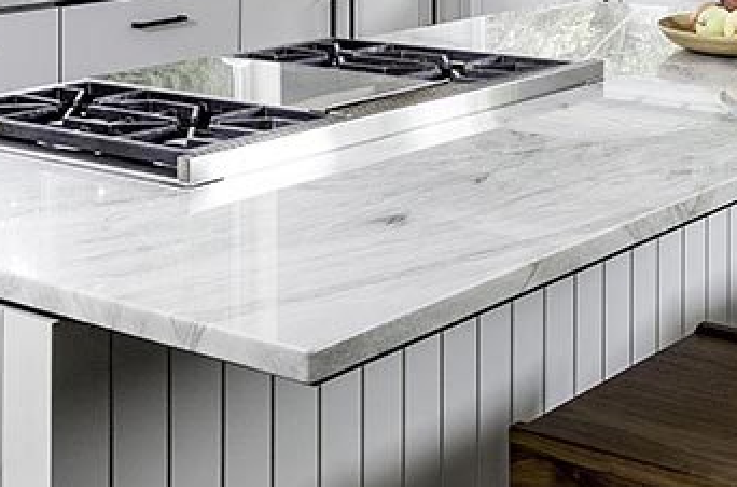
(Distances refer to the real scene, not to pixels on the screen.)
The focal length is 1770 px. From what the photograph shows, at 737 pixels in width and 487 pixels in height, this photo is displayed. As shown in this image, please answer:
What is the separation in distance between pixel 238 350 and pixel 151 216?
416mm

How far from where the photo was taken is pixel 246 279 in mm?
1576

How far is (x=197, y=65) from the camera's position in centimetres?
261

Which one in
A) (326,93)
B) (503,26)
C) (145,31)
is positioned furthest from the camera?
(145,31)

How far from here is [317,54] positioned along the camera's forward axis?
2.72 m

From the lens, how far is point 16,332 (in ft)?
5.20

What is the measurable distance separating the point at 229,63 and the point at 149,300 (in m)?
1.17

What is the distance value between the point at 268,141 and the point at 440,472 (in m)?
0.46

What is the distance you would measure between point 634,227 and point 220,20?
2.95 meters

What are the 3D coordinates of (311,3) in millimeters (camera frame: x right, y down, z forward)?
(-158, -663, 4950)

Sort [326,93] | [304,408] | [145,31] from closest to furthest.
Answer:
[304,408] < [326,93] < [145,31]

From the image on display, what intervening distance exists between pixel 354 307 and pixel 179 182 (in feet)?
1.63

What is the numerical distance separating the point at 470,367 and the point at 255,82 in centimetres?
52

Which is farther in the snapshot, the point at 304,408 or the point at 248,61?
the point at 248,61

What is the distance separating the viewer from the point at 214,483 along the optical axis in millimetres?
1788

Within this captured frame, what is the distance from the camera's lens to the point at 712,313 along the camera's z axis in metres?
2.76

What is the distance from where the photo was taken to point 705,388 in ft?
6.78

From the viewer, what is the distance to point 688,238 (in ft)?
8.68

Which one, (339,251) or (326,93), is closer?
(339,251)

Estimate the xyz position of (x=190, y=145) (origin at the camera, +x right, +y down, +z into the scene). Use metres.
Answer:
(-0.20, -0.11, 2.03)

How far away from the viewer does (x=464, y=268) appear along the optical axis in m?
1.62

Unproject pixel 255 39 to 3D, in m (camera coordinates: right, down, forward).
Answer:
(-0.30, -0.54, 4.75)

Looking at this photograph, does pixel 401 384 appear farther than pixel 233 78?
No
